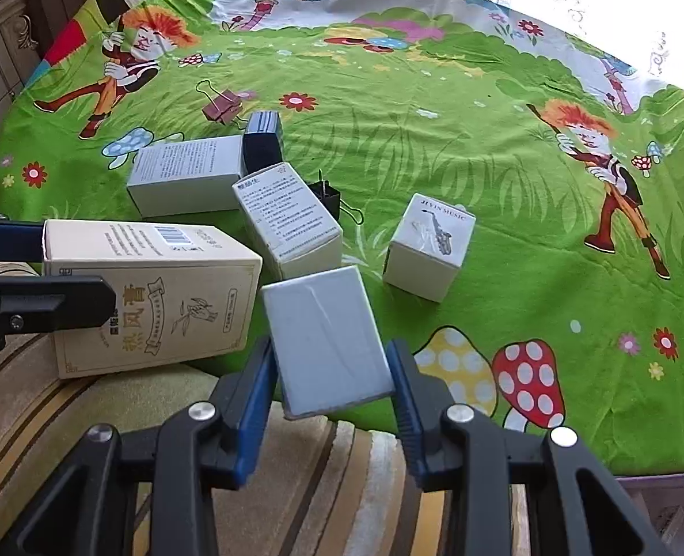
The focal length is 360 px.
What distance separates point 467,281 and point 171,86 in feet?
1.24

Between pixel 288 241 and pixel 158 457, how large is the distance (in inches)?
5.31

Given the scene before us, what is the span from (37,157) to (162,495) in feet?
1.28

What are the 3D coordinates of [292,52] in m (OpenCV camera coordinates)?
(-0.061, -0.283, 0.378)

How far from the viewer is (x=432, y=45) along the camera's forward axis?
0.41m

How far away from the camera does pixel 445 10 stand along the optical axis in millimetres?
430

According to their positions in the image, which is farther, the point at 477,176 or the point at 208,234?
the point at 477,176

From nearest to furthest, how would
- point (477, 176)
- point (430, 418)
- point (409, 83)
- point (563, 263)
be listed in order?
point (430, 418) → point (563, 263) → point (477, 176) → point (409, 83)

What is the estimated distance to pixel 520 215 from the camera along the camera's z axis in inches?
9.92

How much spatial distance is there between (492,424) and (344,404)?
4.5cm

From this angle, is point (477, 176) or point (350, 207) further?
point (477, 176)

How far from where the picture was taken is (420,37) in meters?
0.42

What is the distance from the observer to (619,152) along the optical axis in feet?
1.04

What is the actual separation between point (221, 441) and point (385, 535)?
0.07 metres

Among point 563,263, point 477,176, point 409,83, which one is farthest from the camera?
point 409,83

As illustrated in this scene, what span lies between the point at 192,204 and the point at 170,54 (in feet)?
1.08

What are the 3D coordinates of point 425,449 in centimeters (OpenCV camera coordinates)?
(1.9, 4.0, 7.4)

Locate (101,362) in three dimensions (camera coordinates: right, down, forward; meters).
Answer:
(-0.095, 0.036, 0.115)

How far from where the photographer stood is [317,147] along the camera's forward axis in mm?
280

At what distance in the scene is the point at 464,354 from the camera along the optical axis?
19.6 cm

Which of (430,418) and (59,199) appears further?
(59,199)

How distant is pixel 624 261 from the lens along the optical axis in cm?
23.4

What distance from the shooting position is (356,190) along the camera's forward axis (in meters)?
0.26
